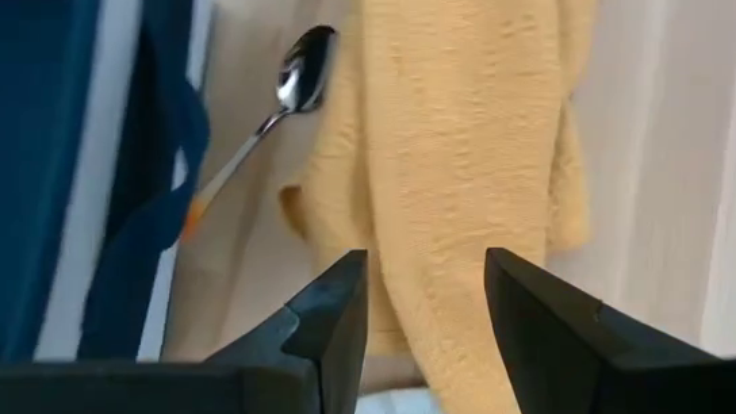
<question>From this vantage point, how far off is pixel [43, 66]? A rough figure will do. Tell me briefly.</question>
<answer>Pixel [43, 66] is at a depth of 302 mm.</answer>
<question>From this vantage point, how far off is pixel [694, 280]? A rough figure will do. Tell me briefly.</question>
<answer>Pixel [694, 280] is at a depth of 246 mm.</answer>
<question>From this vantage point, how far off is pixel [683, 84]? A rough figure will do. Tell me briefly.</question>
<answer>Pixel [683, 84] is at a depth of 260 mm.</answer>
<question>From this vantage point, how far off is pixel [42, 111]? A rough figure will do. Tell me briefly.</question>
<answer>Pixel [42, 111] is at a depth of 298 mm.</answer>
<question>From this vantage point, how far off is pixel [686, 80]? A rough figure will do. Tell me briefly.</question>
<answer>Pixel [686, 80] is at a depth of 260 mm.</answer>
